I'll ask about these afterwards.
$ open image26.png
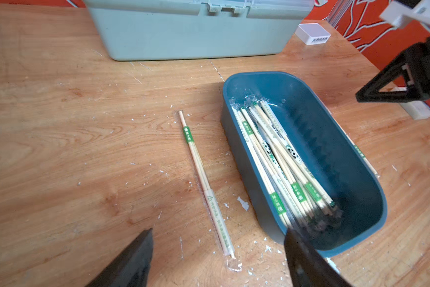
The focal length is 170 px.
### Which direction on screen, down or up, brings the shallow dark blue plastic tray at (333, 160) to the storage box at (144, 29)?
up

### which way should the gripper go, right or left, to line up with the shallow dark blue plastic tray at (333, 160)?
right

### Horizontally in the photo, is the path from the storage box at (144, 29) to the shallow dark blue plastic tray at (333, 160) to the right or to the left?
right

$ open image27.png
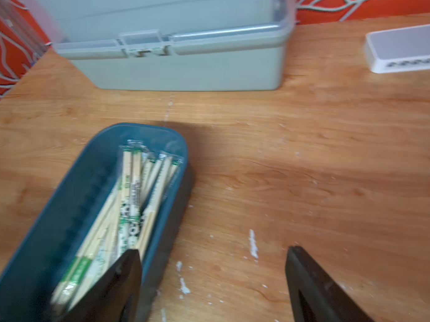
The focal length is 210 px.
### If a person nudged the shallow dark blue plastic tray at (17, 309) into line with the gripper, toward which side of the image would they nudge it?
right

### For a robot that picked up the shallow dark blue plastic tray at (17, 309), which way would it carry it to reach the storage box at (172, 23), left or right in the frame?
right

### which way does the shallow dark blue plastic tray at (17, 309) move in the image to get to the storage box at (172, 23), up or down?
up

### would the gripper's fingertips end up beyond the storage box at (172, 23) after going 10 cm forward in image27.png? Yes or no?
no

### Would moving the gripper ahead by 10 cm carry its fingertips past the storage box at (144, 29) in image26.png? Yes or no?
no

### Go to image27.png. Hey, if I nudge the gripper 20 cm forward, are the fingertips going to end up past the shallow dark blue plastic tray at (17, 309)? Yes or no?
yes

